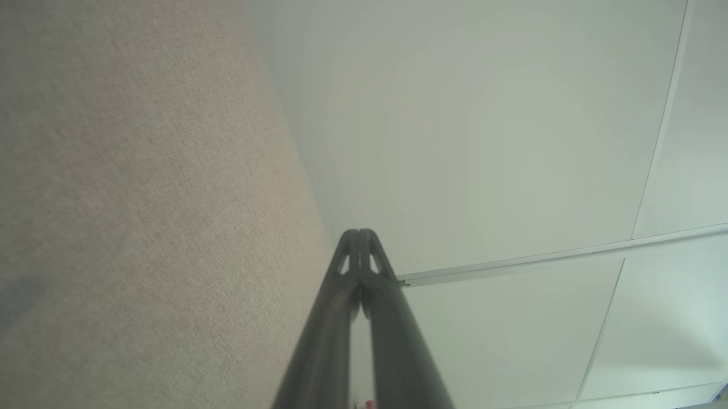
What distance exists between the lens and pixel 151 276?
0.484 feet

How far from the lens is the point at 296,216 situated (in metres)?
0.334

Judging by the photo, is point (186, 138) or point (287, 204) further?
point (287, 204)

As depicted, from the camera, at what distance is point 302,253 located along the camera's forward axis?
0.330 metres

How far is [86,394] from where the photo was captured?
11.5 cm

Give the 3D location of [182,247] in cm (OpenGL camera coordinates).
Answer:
(-11.0, -1.7, -16.8)

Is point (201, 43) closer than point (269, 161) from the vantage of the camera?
Yes

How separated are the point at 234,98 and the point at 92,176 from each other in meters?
0.151

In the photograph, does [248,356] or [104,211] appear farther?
[248,356]

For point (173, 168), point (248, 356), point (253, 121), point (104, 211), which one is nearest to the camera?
point (104, 211)

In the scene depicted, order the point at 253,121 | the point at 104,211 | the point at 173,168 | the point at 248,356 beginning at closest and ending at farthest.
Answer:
the point at 104,211 < the point at 173,168 < the point at 248,356 < the point at 253,121

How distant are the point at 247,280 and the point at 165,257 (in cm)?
7.2

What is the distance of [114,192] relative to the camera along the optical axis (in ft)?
0.442

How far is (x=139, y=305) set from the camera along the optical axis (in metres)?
0.140

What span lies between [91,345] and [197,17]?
23.8cm

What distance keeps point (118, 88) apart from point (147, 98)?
17mm

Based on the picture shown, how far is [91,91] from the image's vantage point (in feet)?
0.425

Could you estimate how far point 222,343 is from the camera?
0.615 feet

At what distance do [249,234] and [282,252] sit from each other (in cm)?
5.6

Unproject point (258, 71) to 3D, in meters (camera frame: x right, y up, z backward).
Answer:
(-0.118, 0.166, -0.311)

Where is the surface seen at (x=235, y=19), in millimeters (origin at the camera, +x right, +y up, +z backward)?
(-131, 205, -279)

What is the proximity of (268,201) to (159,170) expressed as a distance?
0.116 metres

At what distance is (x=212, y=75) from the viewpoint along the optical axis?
0.222 metres
